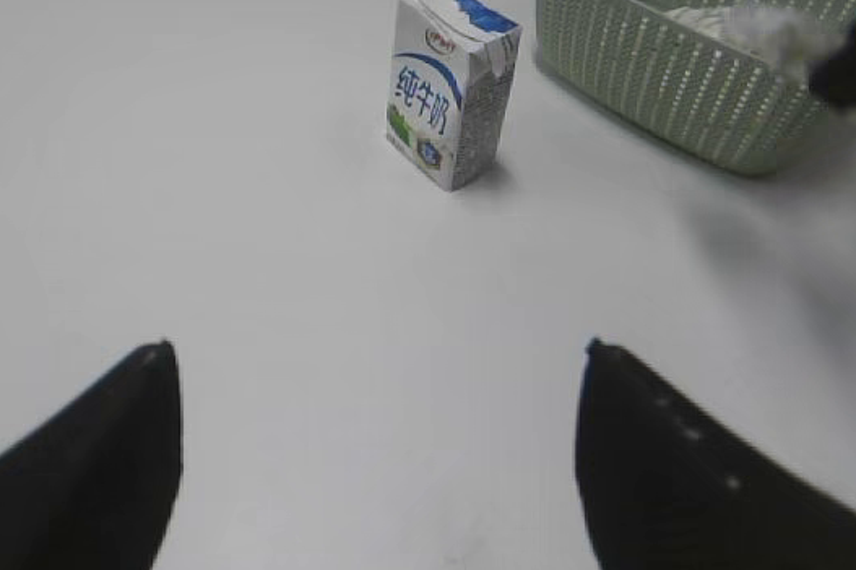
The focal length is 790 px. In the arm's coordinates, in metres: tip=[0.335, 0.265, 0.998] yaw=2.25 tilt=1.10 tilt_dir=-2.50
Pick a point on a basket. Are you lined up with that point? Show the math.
Basket: at (653, 38)
Where the gripper would land if lowered straight down: below the image
Error right in the image ≈ 0.181 m
Error up in the image ≈ 0.334 m
Image right, in the arm's axes = (cos(yaw), sin(yaw)) = (cos(2.25), sin(2.25)) = (-0.628, 0.778)
Image up, in the arm's axes = (-sin(yaw), cos(yaw)) = (-0.778, -0.628)
Move = error right · image right + error up · image up = 0.181 · (-0.628, 0.778) + 0.334 · (-0.778, -0.628) = (-0.374, -0.069) m
Goal = tip + move = (0.335, 0.265) + (-0.374, -0.069) = (-0.039, 0.196) m
Length of the move = √((-0.374)² + (-0.069)²) = 0.380 m
Lined up (within 0.02 m)? 0.380 ≥ 0.02, so no
